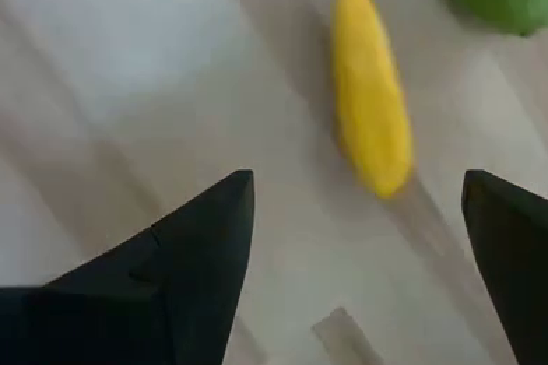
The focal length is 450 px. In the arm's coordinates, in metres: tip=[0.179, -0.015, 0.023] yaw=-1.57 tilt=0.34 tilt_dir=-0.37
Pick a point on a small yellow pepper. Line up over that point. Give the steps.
Small yellow pepper: at (371, 91)
Going straight down, the gripper lands at: (344, 169)
Gap right in the image ~ 0.006 m
Gap up in the image ~ 0.025 m
Image right, in the arm's axes = (cos(yaw), sin(yaw)) = (cos(-1.57), sin(-1.57)) = (0.001, -1.000)
Image up, in the arm's axes = (-sin(yaw), cos(yaw)) = (1.000, 0.001)
Move = gap right * image right + gap up * image up = 0.006 * (0.001, -1.000) + 0.025 * (1.000, 0.001) = (0.025, -0.006) m
Target = tip + move = (0.179, -0.015) + (0.025, -0.006) = (0.204, -0.021) m
Distance to move = sqrt(0.025**2 + (-0.006)**2) = 0.026 m
Lined up before the move (within 0.02 m)? 0.026 >= 0.02, so no
